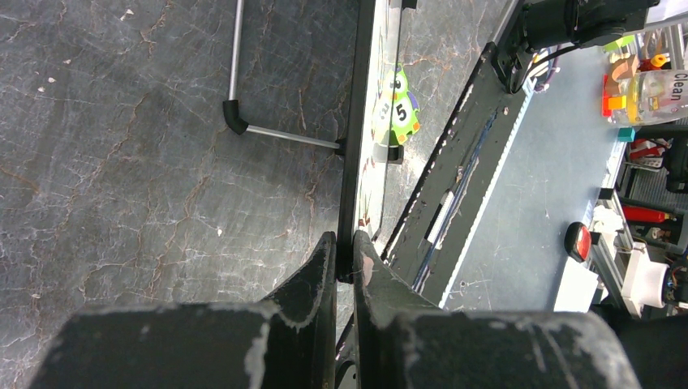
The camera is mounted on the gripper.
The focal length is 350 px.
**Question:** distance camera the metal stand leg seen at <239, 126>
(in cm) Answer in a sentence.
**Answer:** It's roughly 26.0 centimeters from the lens.

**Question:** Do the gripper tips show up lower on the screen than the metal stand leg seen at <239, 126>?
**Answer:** Yes.

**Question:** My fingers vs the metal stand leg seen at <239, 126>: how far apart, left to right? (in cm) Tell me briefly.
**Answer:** From here, 7.9 centimeters to the left.

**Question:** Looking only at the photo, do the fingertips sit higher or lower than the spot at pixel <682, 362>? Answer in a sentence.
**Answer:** The fingertips are higher in the photo.

